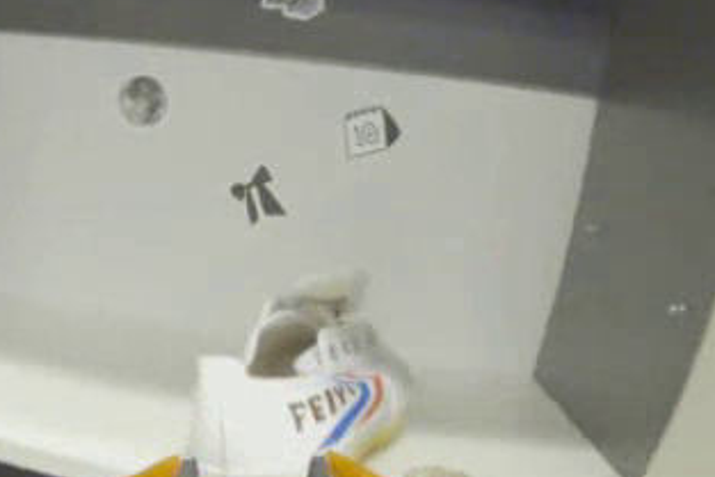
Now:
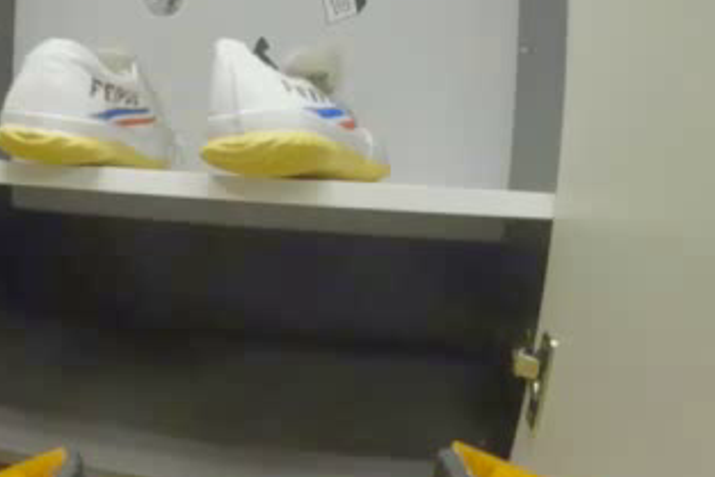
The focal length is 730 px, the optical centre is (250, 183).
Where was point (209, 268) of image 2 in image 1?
hidden
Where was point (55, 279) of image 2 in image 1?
hidden
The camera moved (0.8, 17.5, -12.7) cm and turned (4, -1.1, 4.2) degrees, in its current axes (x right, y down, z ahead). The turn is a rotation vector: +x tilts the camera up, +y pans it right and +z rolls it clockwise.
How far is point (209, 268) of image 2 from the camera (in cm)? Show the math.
In image 1: hidden, so can't triangulate
Depth by eye ≈ 67.3 cm
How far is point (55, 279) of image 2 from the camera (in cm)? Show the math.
In image 1: hidden, so can't triangulate
Depth by eye ≈ 70.6 cm
